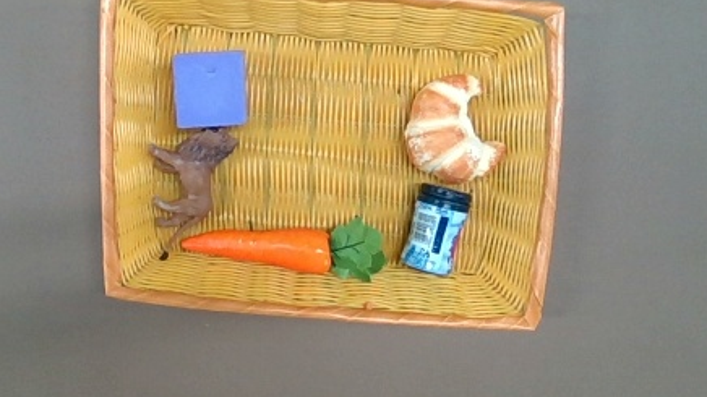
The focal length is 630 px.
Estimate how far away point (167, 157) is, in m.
0.570
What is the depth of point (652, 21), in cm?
57.1
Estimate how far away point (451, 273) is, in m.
0.595
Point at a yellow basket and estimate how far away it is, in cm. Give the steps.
Pixel: (341, 57)
Edge pixels: (101, 138), (559, 167)
Size in pixels = √((559 - 101)² + (167 - 138)²) = 459 px
Real size ≈ 39.2 cm
Depth = focal length × real size / size in pixels = 630 × 39.2 / 459 = 53.8 cm
